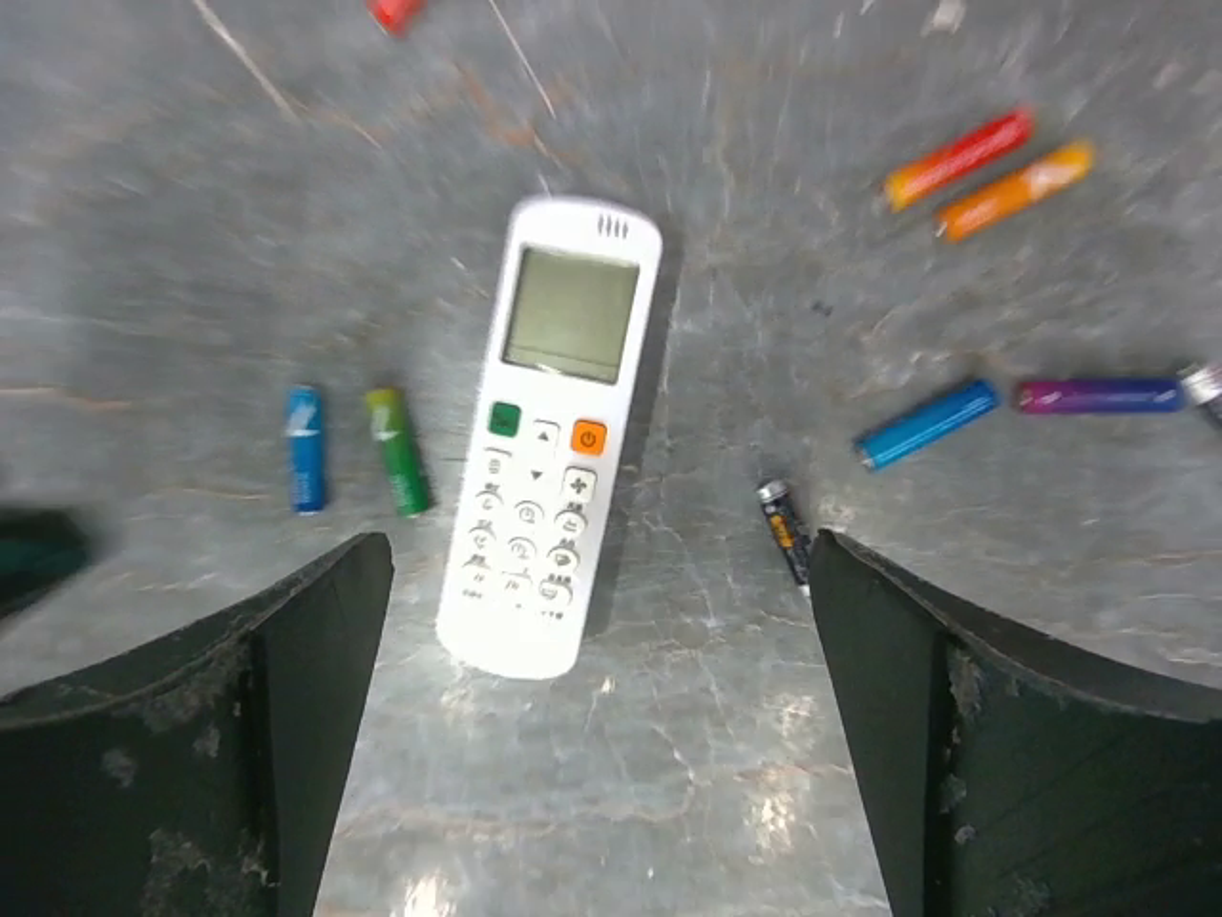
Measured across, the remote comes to 0.045 meters.
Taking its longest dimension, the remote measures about 0.146 meters.
